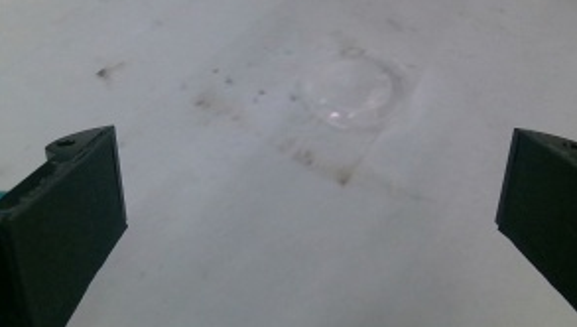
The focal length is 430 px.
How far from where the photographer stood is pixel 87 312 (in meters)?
0.132

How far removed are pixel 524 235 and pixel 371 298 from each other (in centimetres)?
5.5

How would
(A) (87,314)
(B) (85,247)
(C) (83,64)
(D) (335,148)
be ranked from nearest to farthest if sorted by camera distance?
(B) (85,247) < (A) (87,314) < (D) (335,148) < (C) (83,64)

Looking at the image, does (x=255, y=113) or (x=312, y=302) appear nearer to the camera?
(x=312, y=302)

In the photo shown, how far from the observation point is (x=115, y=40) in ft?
0.669

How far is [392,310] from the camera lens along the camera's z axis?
0.138 m

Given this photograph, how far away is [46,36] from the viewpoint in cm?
20.4

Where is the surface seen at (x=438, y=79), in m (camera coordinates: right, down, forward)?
(0.069, -0.039, 0.198)

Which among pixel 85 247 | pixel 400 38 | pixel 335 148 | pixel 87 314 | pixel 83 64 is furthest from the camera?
pixel 400 38

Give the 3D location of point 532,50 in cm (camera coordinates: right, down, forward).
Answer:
(12.1, -5.7, 21.4)

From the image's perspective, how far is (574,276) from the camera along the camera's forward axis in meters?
0.084

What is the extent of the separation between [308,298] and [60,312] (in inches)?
3.15

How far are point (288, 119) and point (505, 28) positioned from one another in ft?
0.429

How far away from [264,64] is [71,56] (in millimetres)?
93

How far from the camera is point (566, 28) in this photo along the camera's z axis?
8.87 inches

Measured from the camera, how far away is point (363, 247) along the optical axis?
0.149m

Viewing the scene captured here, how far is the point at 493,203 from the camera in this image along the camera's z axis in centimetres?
16.1

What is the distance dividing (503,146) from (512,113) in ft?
0.070

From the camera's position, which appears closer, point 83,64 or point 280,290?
point 280,290

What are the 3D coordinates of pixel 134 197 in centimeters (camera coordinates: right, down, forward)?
(-5.7, 1.3, 15.5)

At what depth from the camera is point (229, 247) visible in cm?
14.7

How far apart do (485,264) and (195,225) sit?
0.099m

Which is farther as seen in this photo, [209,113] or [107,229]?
[209,113]
